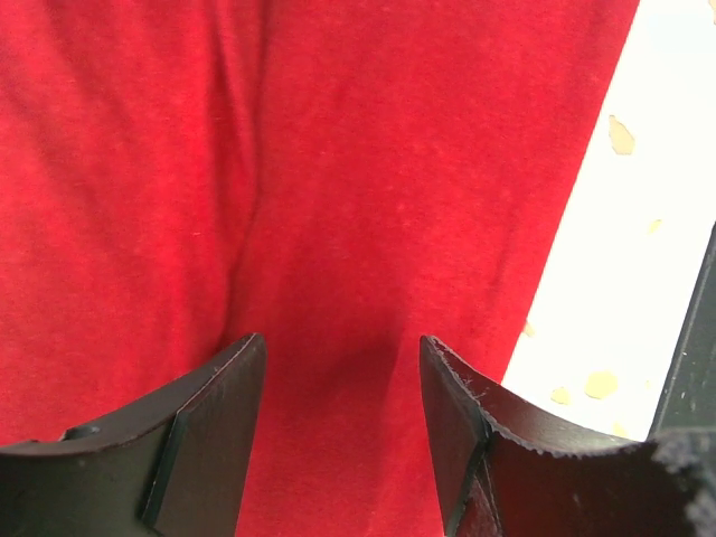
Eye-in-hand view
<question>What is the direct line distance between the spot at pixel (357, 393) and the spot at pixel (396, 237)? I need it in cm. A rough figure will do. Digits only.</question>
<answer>6</answer>
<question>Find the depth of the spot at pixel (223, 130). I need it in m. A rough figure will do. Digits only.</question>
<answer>0.15</answer>
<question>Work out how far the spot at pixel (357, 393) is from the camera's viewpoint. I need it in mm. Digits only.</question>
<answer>170</answer>
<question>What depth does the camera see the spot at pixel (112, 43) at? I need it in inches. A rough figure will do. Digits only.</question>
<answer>5</answer>
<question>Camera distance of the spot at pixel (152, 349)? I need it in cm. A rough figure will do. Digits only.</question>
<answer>15</answer>
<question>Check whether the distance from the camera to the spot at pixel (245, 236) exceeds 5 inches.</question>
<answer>yes</answer>
